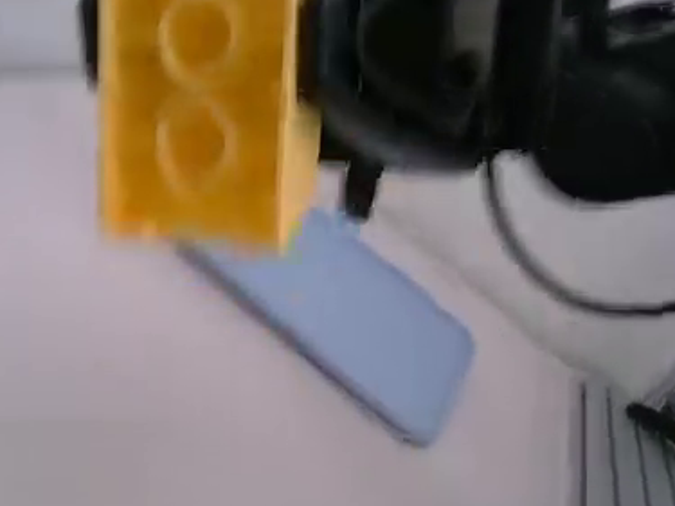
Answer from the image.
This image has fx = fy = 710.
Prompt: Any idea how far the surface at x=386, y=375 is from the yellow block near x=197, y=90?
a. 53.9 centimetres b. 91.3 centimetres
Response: a

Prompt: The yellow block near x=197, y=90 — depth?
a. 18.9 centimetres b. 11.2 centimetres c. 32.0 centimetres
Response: b

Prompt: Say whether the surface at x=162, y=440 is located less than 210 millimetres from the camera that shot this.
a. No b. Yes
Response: a

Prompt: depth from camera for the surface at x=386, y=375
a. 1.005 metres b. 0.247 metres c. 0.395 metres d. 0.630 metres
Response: d

